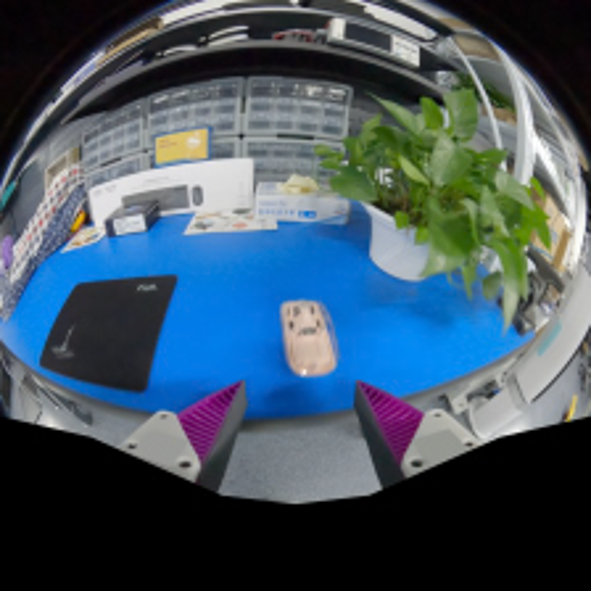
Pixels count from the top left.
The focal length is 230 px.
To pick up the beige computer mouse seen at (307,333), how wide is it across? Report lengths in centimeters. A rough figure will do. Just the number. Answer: 5
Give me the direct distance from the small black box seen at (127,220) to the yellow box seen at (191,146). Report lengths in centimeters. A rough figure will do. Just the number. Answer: 24
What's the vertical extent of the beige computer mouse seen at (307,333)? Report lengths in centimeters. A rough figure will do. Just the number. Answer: 2
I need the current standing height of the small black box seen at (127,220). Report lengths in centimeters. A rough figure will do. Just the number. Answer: 6
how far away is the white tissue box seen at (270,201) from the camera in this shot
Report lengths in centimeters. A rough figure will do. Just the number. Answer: 49
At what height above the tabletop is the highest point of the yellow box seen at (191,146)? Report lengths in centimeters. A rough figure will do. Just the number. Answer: 22
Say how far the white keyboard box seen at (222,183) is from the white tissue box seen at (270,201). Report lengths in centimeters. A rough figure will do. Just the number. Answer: 15
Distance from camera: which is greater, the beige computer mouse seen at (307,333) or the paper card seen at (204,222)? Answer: paper card
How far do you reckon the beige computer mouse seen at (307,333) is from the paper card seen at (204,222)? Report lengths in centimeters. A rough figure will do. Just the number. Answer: 40
